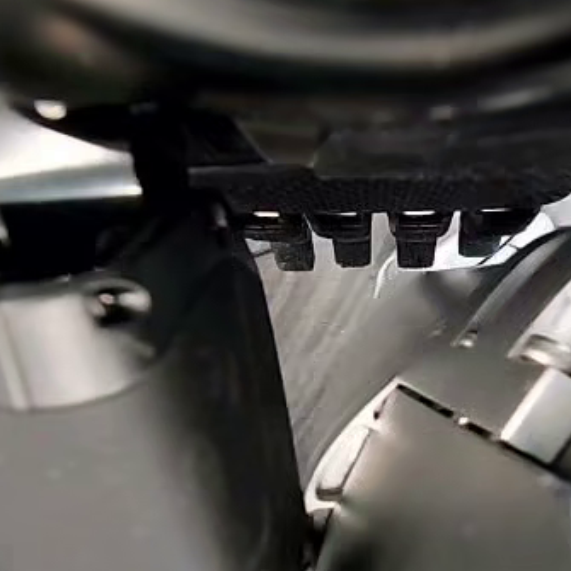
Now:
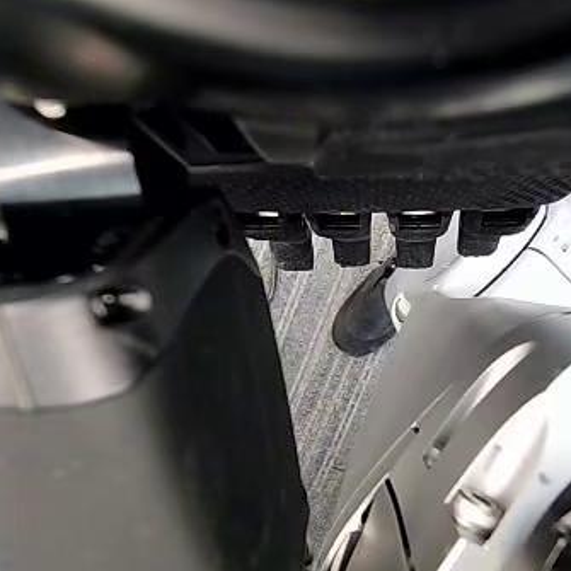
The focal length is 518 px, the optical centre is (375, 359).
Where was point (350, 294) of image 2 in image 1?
hidden
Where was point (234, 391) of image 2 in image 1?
on the gripper
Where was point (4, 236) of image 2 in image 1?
on the gripper
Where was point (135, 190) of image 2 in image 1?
on the gripper
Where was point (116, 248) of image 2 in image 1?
on the gripper
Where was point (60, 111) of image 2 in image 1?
on the gripper
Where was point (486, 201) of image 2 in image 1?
on the gripper
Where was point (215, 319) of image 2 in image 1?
on the gripper
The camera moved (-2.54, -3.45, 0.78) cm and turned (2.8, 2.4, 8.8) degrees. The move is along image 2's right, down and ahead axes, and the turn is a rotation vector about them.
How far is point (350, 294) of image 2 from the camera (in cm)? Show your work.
In image 1: hidden, so can't triangulate
Estimated depth ≈ 60.2 cm
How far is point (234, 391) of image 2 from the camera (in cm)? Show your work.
In image 1: it moves with the camera, so can't triangulate
Estimated depth ≈ 5.5 cm
